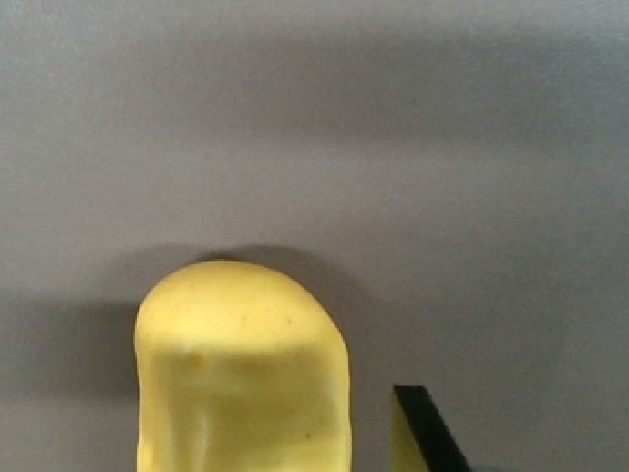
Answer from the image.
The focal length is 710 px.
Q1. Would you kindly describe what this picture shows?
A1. A smooth, rounded yellow object and a slim black and yellow piece stick up from the bottom edge against a plain grey surface.

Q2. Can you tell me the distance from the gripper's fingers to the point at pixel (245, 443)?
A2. approx. 1.5 centimeters

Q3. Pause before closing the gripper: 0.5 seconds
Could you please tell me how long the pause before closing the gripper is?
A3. 0.5 seconds

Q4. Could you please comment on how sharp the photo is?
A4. The photo is rather soft and grainy, with little fine detail.

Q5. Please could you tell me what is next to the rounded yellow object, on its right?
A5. A black and yellow piece

